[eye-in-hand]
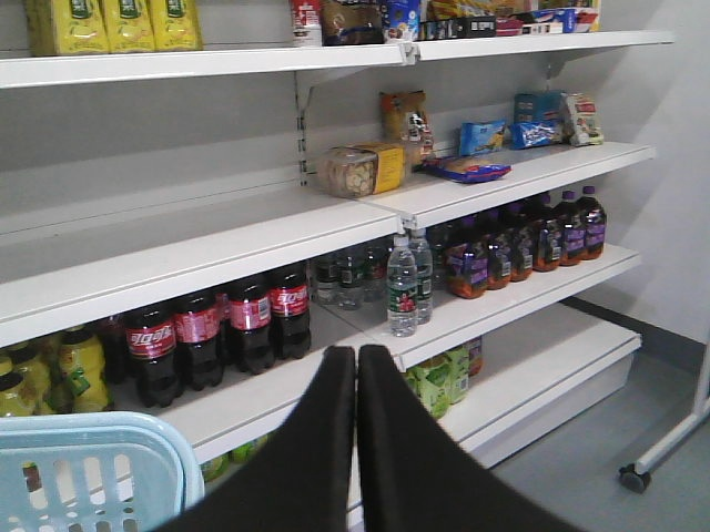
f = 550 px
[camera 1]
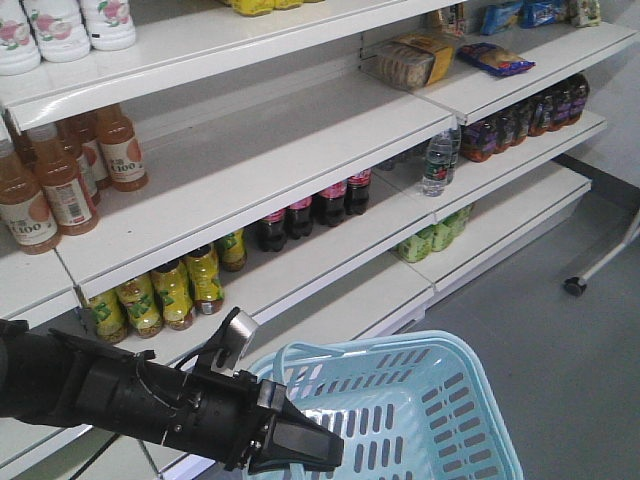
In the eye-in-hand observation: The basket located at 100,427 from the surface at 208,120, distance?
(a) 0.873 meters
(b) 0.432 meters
a
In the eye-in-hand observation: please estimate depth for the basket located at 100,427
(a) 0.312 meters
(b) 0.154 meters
a
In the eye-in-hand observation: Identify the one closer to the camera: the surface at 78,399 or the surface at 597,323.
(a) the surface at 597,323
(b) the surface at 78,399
b
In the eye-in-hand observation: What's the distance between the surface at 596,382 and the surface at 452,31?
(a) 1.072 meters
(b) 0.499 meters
a
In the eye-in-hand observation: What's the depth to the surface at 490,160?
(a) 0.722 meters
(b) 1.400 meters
b
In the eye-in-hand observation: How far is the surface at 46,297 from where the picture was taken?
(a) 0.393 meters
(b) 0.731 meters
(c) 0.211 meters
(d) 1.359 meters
b
